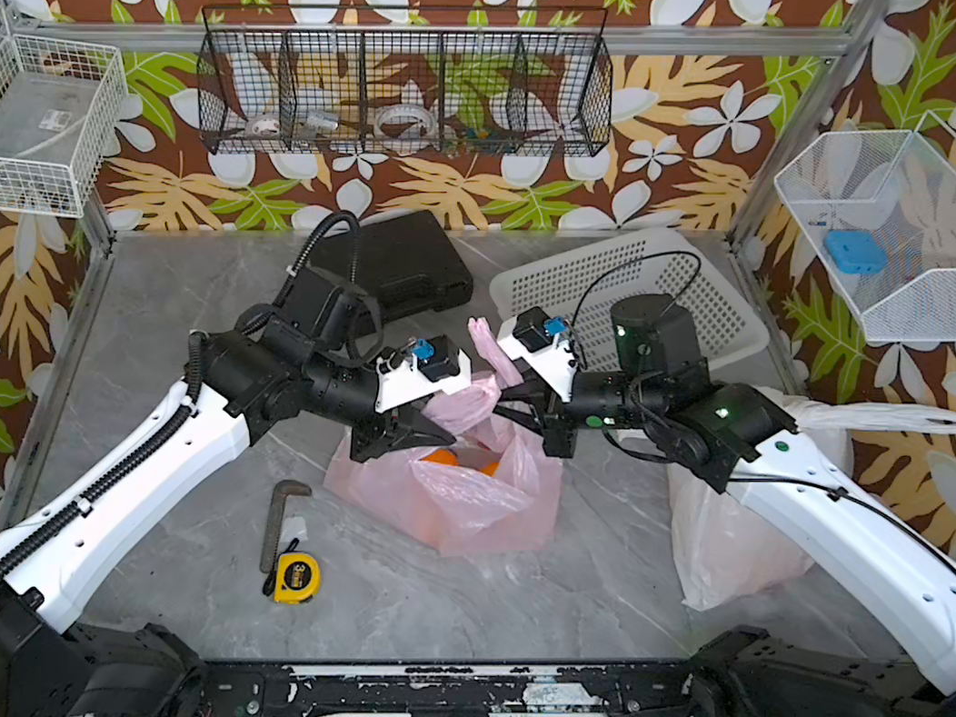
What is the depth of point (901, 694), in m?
0.487
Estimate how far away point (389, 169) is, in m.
1.144
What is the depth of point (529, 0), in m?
0.920
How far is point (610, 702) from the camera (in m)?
0.764
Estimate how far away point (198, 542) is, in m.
0.879
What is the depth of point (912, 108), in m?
0.859
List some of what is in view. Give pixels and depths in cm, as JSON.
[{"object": "yellow tape measure", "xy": [294, 577], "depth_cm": 82.6}, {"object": "white wire basket", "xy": [25, 125], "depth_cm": 86.4}, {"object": "white tape roll in basket", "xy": [396, 119], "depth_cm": 100.1}, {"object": "large metal hex key", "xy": [282, 490], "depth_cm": 91.9}, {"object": "black wire basket", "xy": [287, 79], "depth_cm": 98.1}, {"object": "white mesh basket", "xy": [922, 241], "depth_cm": 83.3}]
